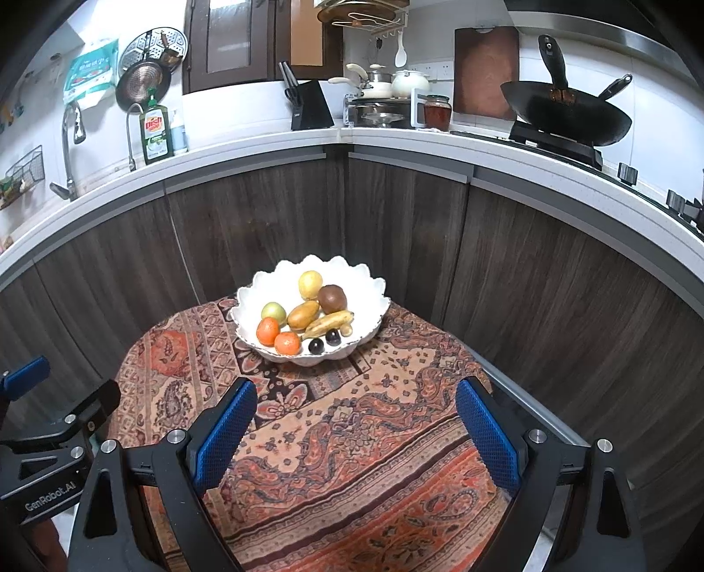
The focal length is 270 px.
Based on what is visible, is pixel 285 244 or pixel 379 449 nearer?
pixel 379 449

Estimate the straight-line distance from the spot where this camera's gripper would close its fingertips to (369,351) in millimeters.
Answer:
327

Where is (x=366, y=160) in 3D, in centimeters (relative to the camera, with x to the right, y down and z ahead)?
(2.5, -32.6, 55.9)

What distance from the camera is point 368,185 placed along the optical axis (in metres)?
0.59

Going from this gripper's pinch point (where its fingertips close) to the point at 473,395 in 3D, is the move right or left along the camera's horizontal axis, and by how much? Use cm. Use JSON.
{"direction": "right", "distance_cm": 4.5}

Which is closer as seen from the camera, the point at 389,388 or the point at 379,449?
the point at 379,449

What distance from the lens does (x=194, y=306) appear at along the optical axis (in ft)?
2.00

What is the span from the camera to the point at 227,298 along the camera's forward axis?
23.17 inches

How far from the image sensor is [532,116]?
38.4 cm

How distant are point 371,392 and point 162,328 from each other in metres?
0.47

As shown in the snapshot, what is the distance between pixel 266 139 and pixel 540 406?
78.0 centimetres

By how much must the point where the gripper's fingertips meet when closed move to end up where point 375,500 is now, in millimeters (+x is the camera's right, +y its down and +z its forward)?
(22, 198, 134)

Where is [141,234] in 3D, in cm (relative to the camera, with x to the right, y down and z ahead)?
(-46.9, -15.0, 44.4)

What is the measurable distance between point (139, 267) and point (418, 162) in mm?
636

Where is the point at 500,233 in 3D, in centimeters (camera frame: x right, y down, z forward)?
(22.6, -10.9, 37.4)

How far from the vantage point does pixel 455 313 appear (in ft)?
1.72

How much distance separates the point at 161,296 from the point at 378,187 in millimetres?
578

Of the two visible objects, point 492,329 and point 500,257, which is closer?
point 500,257

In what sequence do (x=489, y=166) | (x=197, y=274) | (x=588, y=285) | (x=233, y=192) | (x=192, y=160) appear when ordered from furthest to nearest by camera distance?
(x=197, y=274) > (x=233, y=192) > (x=192, y=160) > (x=489, y=166) > (x=588, y=285)

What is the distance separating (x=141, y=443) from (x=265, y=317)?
31.9 centimetres

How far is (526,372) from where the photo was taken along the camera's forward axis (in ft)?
1.35

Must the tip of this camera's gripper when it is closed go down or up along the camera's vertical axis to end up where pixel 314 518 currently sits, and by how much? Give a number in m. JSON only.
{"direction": "down", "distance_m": 0.214}

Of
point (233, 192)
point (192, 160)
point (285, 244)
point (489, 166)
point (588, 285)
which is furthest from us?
point (285, 244)

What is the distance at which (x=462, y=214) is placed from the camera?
41.5 centimetres

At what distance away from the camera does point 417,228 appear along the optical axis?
51.8 cm

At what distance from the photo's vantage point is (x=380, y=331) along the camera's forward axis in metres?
0.50

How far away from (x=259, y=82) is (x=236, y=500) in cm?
129.6
